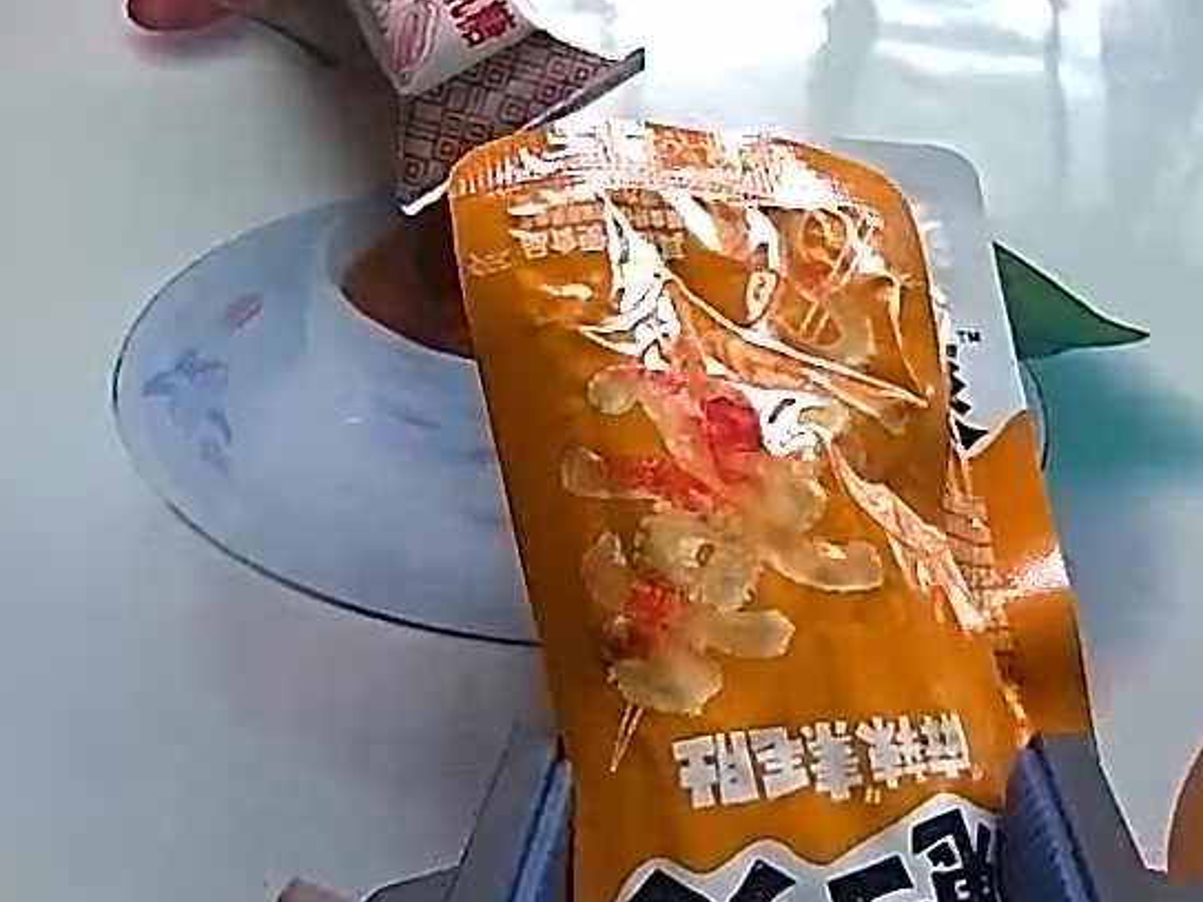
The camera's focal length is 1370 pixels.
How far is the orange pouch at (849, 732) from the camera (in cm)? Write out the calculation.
True size ≈ 3.9 cm
Edges: (574, 776), (1018, 706)
Size in the image = sqrt((1018 - 574)^2 + (776 - 706)^2) = 449 px
Depth = focal length * true size / size in the image = 1370 * 3.9 / 449 = 11.9 cm
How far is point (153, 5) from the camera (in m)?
0.186
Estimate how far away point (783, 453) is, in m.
0.120
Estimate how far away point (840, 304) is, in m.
0.130
